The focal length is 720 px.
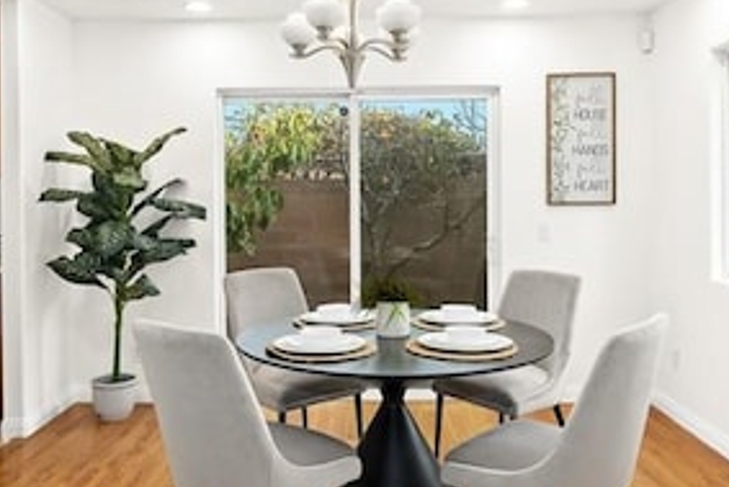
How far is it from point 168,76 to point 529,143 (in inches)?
89.8

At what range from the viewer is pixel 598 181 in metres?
4.45

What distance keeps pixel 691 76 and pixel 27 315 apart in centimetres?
384

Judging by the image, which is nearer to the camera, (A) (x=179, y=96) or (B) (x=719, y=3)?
(B) (x=719, y=3)

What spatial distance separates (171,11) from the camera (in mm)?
4128

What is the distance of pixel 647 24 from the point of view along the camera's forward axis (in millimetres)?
4347

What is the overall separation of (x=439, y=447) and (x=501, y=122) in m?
2.07

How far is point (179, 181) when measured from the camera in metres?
4.28

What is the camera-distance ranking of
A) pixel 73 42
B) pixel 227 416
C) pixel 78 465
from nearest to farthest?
1. pixel 227 416
2. pixel 78 465
3. pixel 73 42

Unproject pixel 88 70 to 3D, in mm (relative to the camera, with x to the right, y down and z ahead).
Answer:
(-1724, -1082, 4361)

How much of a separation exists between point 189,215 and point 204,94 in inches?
31.2

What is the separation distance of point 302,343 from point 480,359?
58cm

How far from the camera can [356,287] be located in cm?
457

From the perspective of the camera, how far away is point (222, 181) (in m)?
4.52

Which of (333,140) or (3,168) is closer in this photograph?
(3,168)

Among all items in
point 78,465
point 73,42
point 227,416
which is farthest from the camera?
point 73,42

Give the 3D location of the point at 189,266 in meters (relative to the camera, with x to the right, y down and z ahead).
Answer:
(-1.10, 0.14, 4.46)

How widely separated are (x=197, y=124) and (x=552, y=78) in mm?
2224

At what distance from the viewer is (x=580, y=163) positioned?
14.6ft

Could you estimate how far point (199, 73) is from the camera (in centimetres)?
437

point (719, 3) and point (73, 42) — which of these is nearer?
point (719, 3)

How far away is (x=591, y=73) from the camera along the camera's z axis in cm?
441

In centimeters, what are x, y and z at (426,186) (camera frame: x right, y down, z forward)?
(39, -37, 458)
